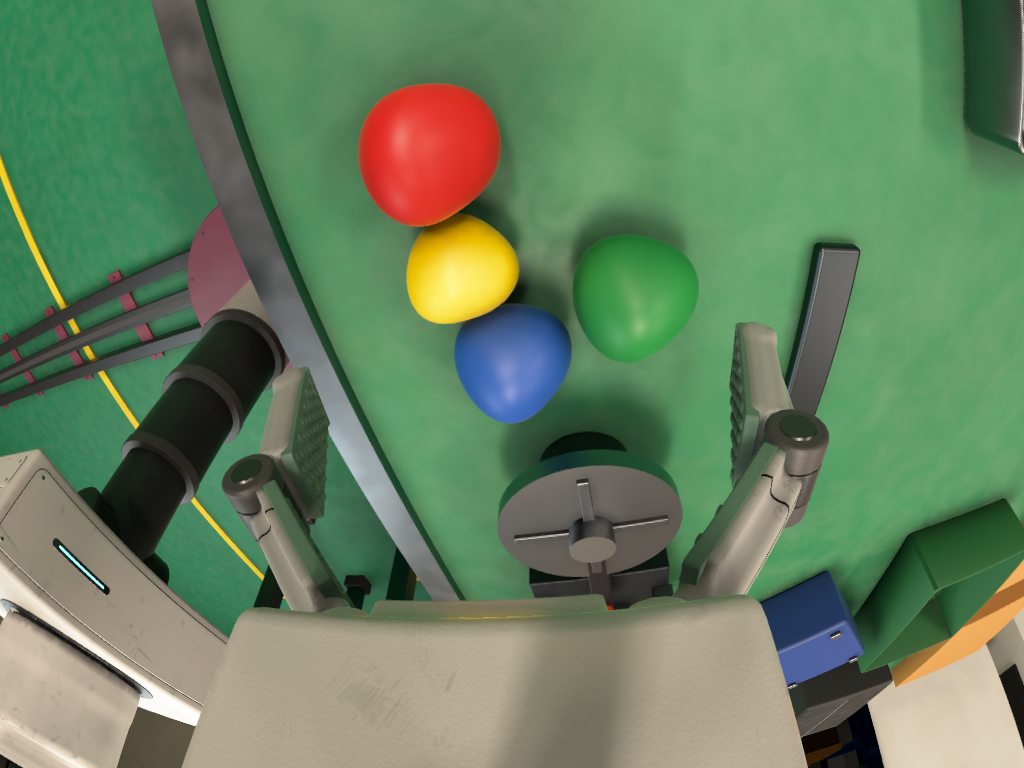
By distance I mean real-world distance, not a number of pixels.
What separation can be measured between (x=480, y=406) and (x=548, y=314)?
64 millimetres

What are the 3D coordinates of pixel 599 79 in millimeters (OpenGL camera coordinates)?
(45, 158, -222)

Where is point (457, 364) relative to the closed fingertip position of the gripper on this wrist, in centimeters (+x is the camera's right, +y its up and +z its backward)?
(-3.3, 0.8, -12.1)

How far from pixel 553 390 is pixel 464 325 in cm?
6.2

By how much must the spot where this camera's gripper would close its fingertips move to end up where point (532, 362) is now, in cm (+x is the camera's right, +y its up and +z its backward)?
(0.9, 0.8, -10.3)

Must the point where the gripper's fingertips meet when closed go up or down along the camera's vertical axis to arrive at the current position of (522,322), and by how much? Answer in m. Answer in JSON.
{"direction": "up", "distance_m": 0.030}

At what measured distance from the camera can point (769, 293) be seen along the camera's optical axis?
0.29 meters

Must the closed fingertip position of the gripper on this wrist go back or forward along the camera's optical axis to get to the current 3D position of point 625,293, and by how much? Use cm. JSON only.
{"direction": "forward", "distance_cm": 7.5}

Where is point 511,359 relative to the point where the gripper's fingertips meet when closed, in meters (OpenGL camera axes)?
(-0.002, 0.010, -0.102)

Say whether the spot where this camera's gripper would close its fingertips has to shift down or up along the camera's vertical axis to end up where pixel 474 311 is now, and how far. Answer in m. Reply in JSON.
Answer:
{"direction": "up", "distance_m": 0.034}

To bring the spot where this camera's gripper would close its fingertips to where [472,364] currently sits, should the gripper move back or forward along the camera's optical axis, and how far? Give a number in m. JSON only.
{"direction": "forward", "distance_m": 0.109}

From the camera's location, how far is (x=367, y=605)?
2175 millimetres

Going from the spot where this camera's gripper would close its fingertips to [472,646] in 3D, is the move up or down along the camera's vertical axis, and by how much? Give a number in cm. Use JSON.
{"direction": "down", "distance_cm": 3.5}

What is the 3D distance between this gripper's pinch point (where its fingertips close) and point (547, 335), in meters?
0.11

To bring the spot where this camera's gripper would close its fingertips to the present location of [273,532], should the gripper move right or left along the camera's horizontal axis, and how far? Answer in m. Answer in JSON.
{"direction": "left", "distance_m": 0.057}

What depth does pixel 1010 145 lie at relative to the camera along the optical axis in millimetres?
166

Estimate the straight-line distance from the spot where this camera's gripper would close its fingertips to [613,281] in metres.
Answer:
0.10

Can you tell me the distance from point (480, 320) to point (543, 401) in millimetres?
57

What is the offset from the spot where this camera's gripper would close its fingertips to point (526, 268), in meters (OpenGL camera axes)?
(0.006, 0.066, -0.132)

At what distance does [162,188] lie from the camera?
3.265 ft
